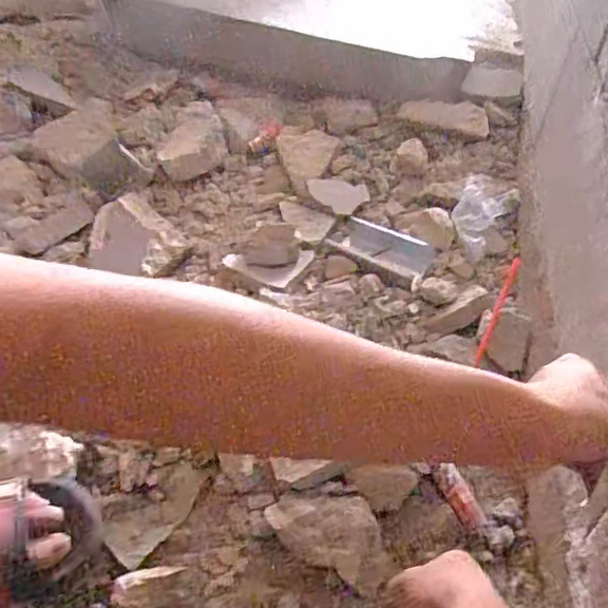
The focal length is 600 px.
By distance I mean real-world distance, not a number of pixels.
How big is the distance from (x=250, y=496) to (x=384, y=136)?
64.2 cm

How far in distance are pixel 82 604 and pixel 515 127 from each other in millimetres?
868

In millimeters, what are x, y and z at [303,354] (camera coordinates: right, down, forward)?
(1, 22, 285)

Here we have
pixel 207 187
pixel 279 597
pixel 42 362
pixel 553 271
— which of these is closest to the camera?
pixel 42 362

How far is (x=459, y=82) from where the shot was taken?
1.01 m

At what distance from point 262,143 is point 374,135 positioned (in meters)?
0.19

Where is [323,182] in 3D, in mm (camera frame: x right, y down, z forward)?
(34, -201, 972)

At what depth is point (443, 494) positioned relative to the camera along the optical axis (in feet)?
2.10

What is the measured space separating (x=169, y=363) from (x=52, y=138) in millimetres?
937

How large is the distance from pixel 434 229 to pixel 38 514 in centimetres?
61.4

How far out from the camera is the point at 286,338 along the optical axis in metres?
0.28

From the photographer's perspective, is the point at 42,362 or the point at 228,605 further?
the point at 228,605

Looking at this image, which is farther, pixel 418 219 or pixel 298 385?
pixel 418 219

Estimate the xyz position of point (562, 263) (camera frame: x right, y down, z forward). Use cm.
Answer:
(39.4, -6.2, 87.4)

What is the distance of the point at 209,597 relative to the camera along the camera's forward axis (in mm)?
593

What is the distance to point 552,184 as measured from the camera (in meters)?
0.87

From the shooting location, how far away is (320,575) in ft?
1.95

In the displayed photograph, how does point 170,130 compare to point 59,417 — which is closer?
point 59,417

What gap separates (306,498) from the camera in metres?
0.61

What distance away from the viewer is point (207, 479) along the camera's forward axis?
0.66 metres

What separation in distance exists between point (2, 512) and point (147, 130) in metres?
0.68

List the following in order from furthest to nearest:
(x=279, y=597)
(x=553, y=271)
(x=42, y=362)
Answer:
1. (x=553, y=271)
2. (x=279, y=597)
3. (x=42, y=362)

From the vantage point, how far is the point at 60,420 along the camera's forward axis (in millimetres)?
270
